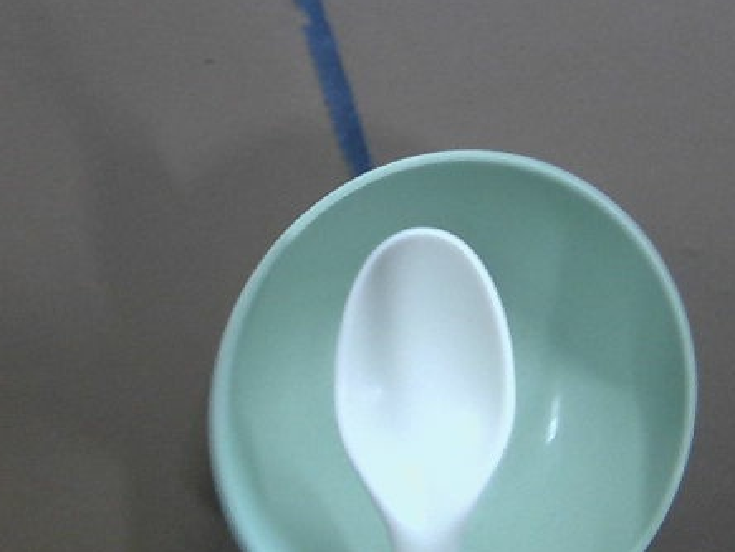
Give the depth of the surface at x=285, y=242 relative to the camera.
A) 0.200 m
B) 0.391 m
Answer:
A) 0.200 m
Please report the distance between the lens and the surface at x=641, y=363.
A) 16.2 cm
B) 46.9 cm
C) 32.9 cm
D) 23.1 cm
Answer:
D) 23.1 cm
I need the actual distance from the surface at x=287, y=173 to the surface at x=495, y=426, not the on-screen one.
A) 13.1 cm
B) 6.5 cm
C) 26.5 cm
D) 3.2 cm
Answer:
A) 13.1 cm
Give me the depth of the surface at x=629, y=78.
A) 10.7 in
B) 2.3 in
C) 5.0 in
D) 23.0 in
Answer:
A) 10.7 in
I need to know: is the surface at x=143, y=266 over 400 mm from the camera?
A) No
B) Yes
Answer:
A) No
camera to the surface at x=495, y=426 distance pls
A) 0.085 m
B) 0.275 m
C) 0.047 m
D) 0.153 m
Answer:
D) 0.153 m
